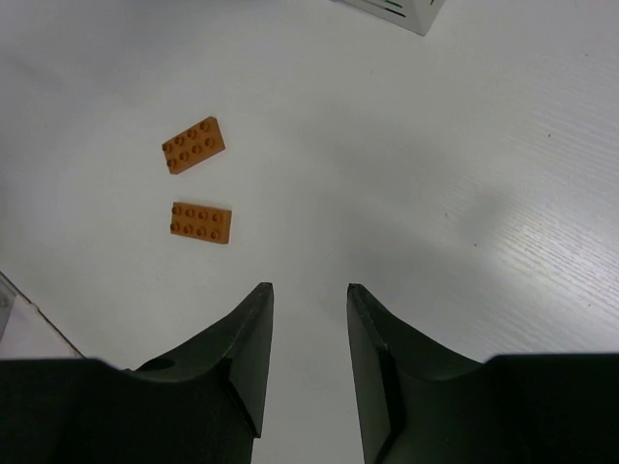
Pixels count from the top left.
the orange-tan lego seen at column 200, row 142 depth from viewpoint: 0.352 m
width across the orange-tan lego seen at column 200, row 142: 0.032 m
